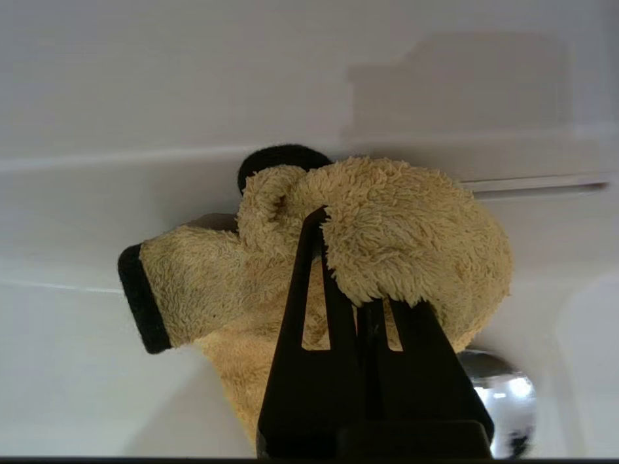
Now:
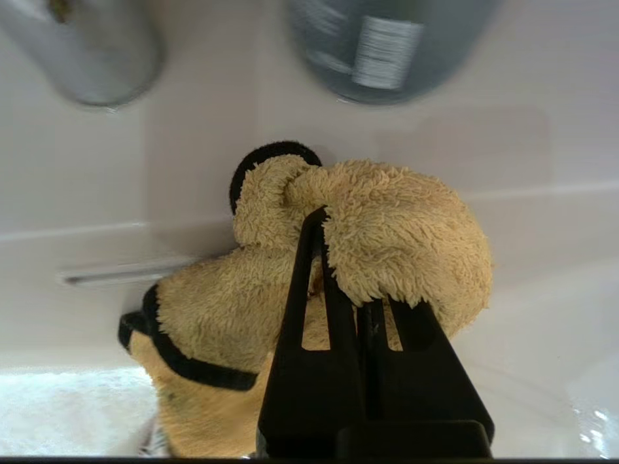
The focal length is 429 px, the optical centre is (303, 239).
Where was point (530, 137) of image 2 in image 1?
out of view
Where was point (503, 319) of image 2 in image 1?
out of view
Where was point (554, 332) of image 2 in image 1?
out of view
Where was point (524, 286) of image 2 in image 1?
out of view
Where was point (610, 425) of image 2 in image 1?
out of view
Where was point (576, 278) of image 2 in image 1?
out of view
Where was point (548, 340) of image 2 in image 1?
out of view
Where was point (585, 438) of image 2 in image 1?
out of view
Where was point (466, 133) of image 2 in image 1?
out of view
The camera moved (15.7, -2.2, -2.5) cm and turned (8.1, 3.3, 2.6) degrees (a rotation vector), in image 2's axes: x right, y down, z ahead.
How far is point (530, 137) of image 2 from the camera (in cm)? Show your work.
Match in image 1: out of view, so can't triangulate
Estimated depth ≈ 18.0 cm
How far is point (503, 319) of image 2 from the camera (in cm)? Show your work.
Match in image 1: out of view, so can't triangulate
Estimated depth ≈ 22.5 cm
